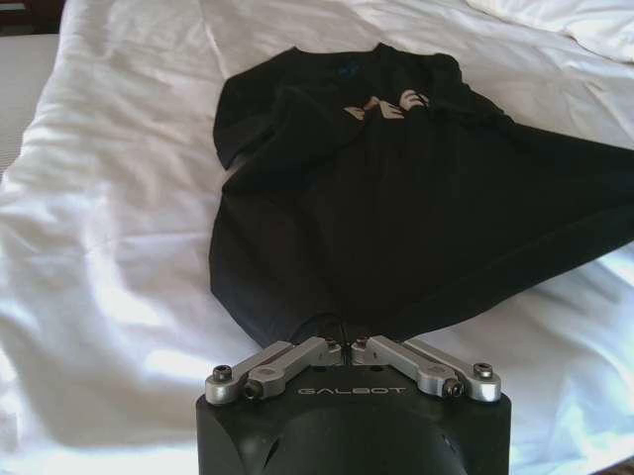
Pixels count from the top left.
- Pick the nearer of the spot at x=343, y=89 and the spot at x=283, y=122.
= spot at x=283, y=122
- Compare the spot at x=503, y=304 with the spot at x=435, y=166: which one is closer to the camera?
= spot at x=503, y=304
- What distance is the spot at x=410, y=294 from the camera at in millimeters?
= 342
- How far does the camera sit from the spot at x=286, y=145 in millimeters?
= 438
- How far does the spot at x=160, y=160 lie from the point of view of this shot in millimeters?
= 457
